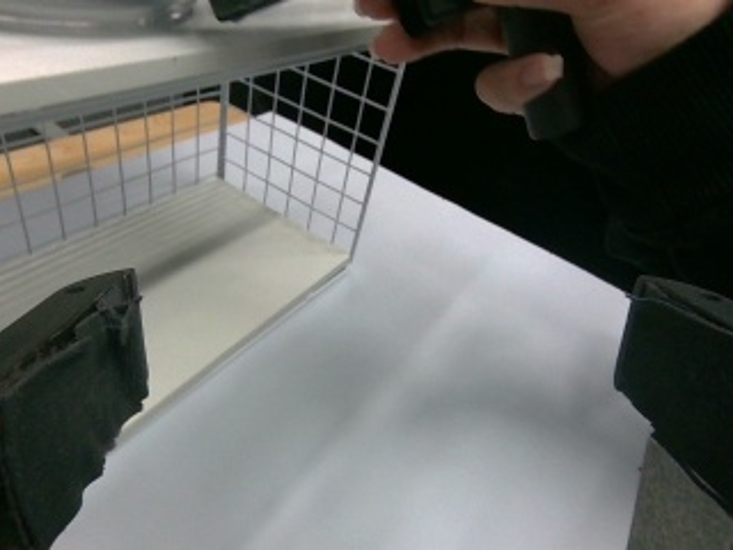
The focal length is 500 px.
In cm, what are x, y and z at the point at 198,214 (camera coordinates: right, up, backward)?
(-14.2, 5.1, -40.9)

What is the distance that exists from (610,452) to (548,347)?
0.092 m

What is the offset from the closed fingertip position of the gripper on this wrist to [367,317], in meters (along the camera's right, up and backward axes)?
(-0.002, -0.025, -0.272)

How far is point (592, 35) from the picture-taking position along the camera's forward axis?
0.176 meters

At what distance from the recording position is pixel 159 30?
183 millimetres

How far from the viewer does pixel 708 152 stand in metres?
0.184

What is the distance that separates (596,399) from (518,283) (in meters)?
0.128

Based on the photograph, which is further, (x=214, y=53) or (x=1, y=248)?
(x=1, y=248)

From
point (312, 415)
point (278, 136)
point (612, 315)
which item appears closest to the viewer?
point (312, 415)

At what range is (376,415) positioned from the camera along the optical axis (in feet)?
1.043

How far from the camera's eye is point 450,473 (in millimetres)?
300

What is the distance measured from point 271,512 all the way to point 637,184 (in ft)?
0.755

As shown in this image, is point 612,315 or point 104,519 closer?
point 104,519

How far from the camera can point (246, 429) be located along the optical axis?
28.7cm

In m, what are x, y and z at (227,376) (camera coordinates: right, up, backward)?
(-0.088, -0.065, -0.311)

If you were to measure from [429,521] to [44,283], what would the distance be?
28.0 cm

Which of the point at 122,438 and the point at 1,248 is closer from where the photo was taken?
the point at 122,438

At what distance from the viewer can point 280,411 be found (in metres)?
0.303

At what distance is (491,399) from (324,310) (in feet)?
0.447

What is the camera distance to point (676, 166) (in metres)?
0.192

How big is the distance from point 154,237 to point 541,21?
0.993 feet

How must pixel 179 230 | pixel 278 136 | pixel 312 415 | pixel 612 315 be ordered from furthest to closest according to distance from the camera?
pixel 278 136 → pixel 612 315 → pixel 179 230 → pixel 312 415

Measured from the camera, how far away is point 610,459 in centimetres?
33.7

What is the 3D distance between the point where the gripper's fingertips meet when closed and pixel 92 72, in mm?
115

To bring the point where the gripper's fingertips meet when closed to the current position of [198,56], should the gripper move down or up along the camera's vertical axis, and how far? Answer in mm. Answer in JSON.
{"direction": "up", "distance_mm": 87}

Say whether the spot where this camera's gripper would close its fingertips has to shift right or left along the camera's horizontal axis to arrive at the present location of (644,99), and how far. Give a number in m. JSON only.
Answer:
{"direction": "right", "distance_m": 0.096}

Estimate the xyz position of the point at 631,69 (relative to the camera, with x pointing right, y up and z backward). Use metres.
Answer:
(0.091, 0.071, -0.178)
